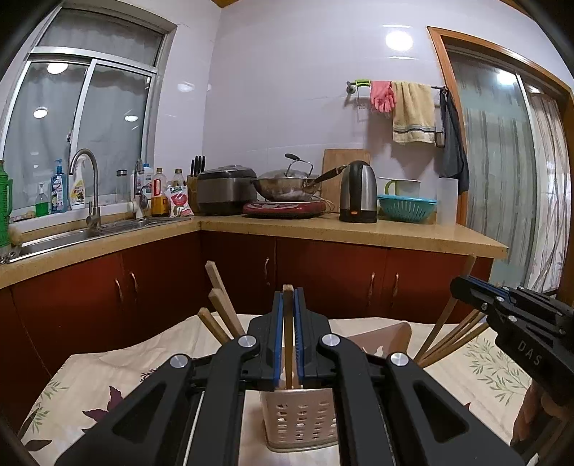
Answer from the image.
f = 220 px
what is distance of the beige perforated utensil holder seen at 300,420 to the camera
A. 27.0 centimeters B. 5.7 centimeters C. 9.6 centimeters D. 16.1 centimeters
D.
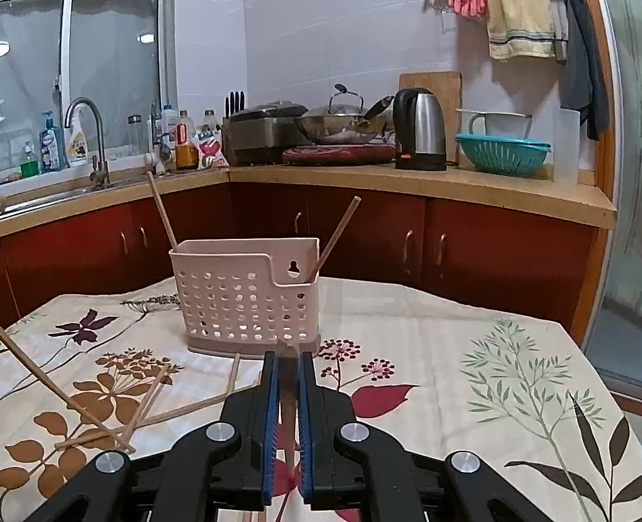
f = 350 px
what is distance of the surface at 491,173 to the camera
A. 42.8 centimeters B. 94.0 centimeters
B.
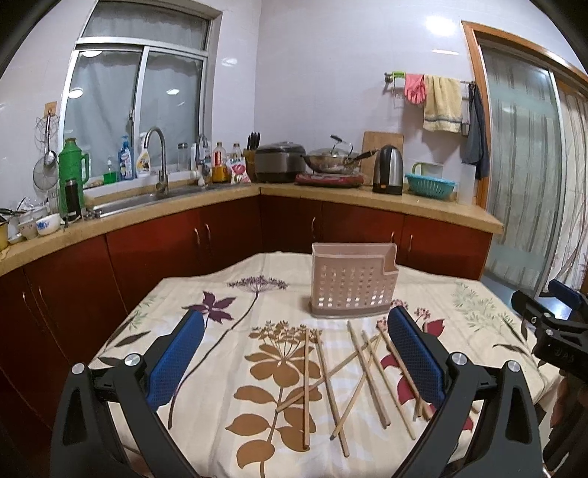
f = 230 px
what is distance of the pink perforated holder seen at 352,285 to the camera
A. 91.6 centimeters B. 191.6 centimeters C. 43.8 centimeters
C.
